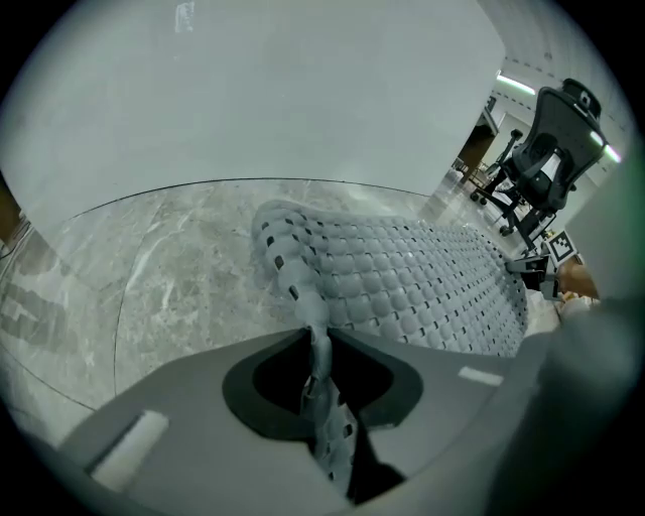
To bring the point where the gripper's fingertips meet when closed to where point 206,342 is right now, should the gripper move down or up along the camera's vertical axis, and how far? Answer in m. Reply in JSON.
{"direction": "down", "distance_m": 0.024}

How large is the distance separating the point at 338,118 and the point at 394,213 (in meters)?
0.223

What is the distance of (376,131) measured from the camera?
25.9cm

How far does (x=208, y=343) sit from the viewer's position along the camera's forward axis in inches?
4.25

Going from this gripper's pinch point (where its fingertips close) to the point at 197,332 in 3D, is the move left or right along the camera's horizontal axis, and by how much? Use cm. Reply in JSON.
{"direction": "left", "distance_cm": 12.0}

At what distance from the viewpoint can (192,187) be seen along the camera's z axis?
8.69 inches

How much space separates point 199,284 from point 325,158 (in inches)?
12.05

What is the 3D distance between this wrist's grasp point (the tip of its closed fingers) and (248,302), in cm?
8.2

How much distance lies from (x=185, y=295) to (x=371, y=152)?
1.347 ft

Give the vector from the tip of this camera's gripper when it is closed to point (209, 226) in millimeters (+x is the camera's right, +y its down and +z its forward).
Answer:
(-158, -94, 68)

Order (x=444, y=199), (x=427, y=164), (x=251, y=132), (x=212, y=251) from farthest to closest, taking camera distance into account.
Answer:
1. (x=444, y=199)
2. (x=427, y=164)
3. (x=251, y=132)
4. (x=212, y=251)

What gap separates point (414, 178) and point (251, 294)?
508mm

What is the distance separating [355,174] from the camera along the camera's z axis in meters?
0.328

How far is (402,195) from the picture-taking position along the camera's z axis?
0.388 meters

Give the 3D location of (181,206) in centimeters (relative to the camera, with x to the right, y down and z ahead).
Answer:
(-22.3, -8.1, 19.0)

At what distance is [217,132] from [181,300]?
0.870 ft

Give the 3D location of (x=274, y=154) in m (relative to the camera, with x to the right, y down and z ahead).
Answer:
(-0.084, -0.190, 0.248)

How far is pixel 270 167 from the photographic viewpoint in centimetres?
26.3

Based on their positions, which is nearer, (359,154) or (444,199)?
(359,154)

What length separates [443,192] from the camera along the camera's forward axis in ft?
1.988

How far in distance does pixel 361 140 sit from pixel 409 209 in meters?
0.201

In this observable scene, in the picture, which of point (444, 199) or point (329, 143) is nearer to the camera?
point (329, 143)

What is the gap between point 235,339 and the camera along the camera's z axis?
4.69 inches

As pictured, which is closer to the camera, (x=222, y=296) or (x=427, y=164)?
(x=222, y=296)

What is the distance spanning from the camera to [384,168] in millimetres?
335

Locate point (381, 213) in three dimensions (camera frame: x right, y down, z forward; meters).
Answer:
(0.125, -0.088, 0.291)

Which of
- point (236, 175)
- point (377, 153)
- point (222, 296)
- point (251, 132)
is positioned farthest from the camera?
point (377, 153)
